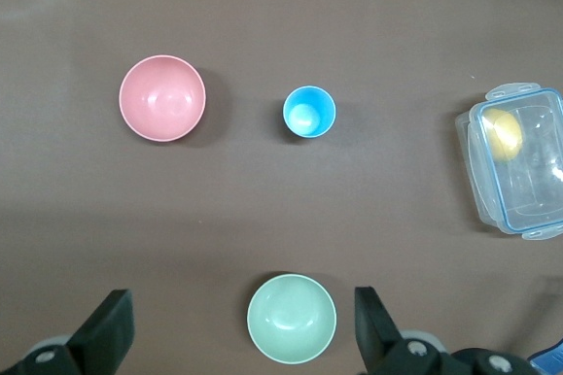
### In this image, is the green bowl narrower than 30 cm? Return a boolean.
True

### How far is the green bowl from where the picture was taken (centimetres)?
61.4 cm.

